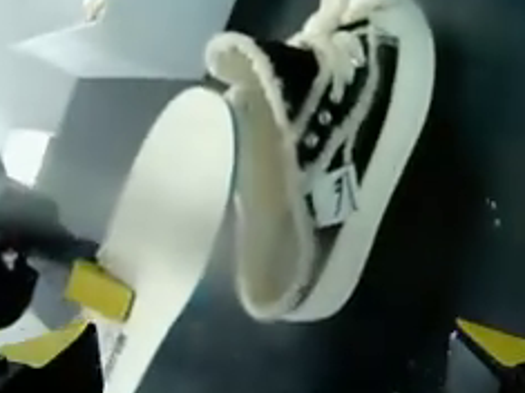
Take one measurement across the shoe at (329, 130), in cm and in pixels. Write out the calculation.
Physical size: about 18.5 cm
Edge pixels: (314, 17), (352, 291)
Size in the image = sqrt((352 - 314)^2 + (291 - 17)^2) = 277 px
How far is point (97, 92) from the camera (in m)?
0.71
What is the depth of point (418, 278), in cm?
29.0
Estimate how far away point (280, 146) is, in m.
0.26
